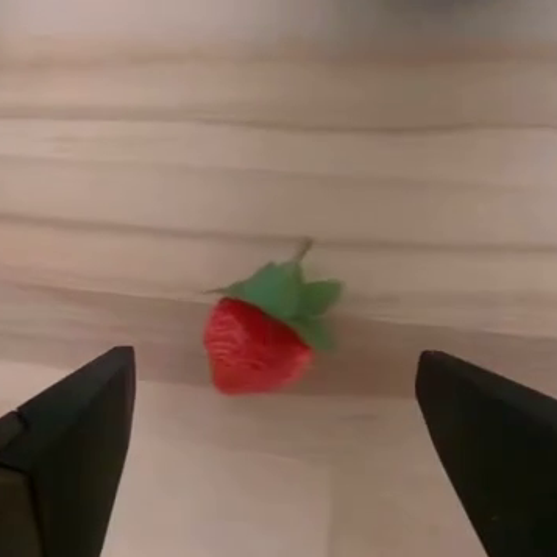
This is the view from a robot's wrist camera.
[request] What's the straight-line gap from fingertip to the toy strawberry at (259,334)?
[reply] around 0.031 metres
